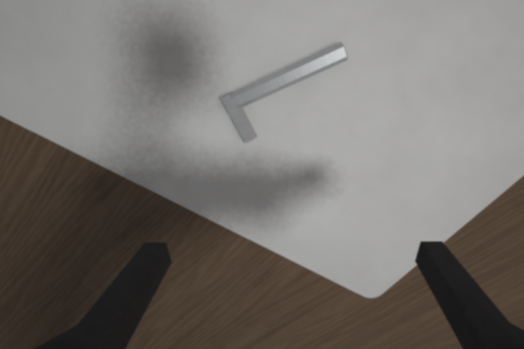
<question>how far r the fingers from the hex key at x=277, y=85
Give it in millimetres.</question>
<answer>About 92 millimetres.</answer>
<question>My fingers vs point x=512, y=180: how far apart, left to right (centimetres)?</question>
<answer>14.9 centimetres to the right to line up with point x=512, y=180.</answer>
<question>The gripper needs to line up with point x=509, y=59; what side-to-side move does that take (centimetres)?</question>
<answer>11.9 centimetres to the right, more or less.</answer>
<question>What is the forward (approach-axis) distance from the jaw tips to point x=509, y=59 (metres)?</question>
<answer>Around 0.089 metres forward.</answer>
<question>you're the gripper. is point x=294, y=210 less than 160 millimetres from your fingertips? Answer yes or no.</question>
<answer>yes</answer>
